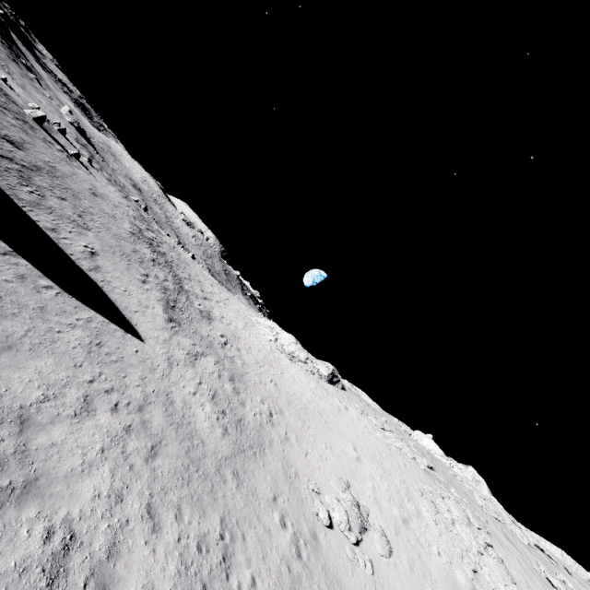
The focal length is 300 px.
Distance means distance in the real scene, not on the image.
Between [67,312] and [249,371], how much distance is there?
14.1m

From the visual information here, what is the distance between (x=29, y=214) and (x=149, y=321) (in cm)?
795

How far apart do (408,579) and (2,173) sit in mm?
29833

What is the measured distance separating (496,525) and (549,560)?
7.00 m

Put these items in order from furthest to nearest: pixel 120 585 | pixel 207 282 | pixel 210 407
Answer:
pixel 207 282 > pixel 210 407 > pixel 120 585

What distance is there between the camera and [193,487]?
10297 mm

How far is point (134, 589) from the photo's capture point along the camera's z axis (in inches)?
254

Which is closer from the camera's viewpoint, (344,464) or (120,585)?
(120,585)

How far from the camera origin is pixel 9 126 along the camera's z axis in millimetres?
20438

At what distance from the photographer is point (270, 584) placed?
9.47m

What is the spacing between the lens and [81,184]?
25.2m

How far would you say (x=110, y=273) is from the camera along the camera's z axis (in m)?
17.9

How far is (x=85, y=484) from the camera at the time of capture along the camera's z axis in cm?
746

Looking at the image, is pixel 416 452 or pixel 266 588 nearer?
pixel 266 588

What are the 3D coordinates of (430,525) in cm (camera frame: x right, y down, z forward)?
(943, 1601, 2045)

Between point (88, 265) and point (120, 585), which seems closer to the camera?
point (120, 585)

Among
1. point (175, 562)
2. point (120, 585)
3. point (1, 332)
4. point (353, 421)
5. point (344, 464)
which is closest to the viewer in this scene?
point (120, 585)

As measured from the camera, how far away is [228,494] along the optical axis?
11430mm

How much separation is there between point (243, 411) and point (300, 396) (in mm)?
9963

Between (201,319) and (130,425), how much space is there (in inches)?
606

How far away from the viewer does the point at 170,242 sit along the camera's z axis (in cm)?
4869

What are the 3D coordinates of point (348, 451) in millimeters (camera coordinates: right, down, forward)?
(4222, 12232, 23094)

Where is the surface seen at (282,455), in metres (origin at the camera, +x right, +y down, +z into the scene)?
(-0.71, 9.21, 16.89)
